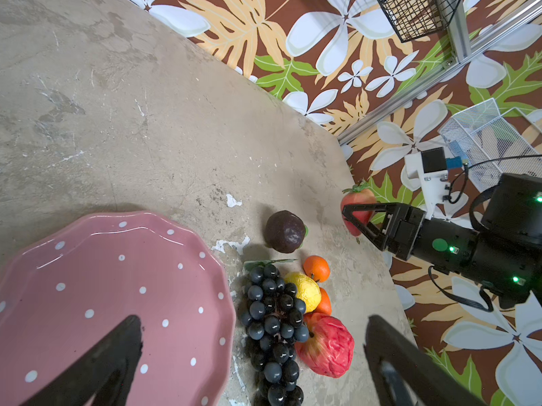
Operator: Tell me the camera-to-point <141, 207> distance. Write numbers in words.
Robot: Twenty-four centimetres.
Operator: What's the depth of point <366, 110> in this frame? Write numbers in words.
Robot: Eighty-two centimetres.
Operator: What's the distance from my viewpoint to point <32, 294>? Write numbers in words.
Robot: Fifteen centimetres.
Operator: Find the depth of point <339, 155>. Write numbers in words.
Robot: Seventy-nine centimetres.
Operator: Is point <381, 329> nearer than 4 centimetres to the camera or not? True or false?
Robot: False.
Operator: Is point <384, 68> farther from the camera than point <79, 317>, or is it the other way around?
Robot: Point <384, 68>.
